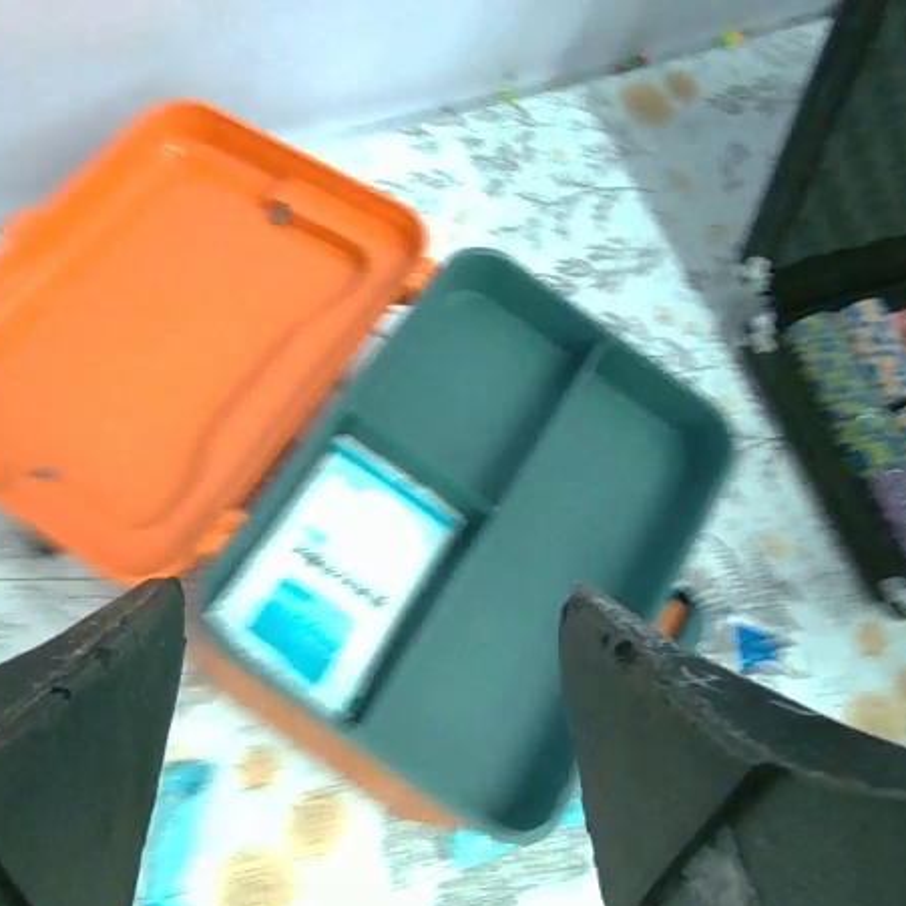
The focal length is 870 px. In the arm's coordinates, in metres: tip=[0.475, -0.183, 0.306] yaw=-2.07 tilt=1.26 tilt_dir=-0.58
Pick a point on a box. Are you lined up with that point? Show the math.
Box: at (336, 581)
Where the gripper would land if it went straight down: (231, 751)
Error right in the picture ≈ 0.029 m
Error up in the picture ≈ 0.056 m
Picture right, in the arm's axes = (cos(yaw), sin(yaw)) = (cos(-2.07), sin(-2.07)) = (-0.479, -0.878)
Picture up, in the arm's axes = (-sin(yaw), cos(yaw)) = (0.878, -0.479)
Move = error right × picture right + error up × picture up = 0.029 × (-0.479, -0.878) + 0.056 × (0.878, -0.479) = (0.035, -0.052) m
Goal = tip + move = (0.475, -0.183) + (0.035, -0.052) = (0.510, -0.235) m
Length of the move = √(0.035² + (-0.052)²) = 0.063 m
Lined up (within 0.02 m)? 0.063 ≥ 0.02, so no
